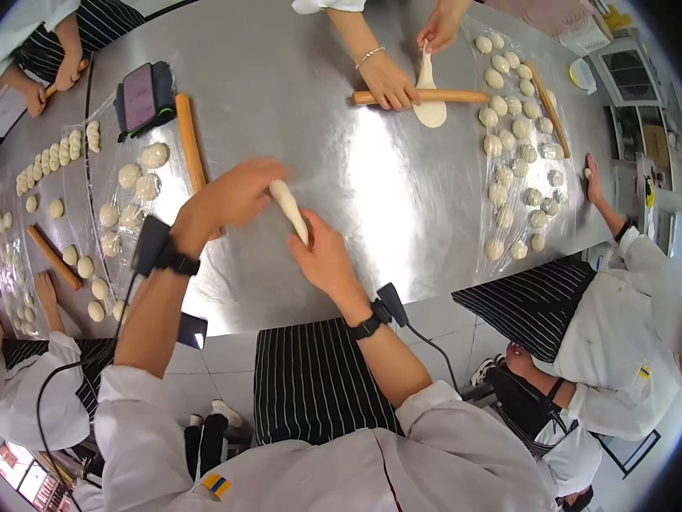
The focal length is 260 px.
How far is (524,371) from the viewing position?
66.9 cm

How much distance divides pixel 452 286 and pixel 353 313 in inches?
11.77

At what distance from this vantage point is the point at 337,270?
39.4cm

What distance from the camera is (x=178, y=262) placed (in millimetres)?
268

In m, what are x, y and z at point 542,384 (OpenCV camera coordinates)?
(0.684, 0.419, 0.599)

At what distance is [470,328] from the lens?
1.666 m

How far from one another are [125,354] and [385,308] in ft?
1.224

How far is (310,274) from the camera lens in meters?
0.394

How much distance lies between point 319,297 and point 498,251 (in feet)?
1.417

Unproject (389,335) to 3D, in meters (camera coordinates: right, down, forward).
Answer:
(0.077, 0.124, 0.394)

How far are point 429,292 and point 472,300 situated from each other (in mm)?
544

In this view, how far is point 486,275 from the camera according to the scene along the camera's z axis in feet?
1.861

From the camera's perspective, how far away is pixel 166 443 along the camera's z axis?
7.06 inches

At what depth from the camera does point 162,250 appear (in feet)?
0.803

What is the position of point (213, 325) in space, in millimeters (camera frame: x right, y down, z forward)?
(-297, 163, 545)

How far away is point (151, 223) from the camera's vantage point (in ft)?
0.783
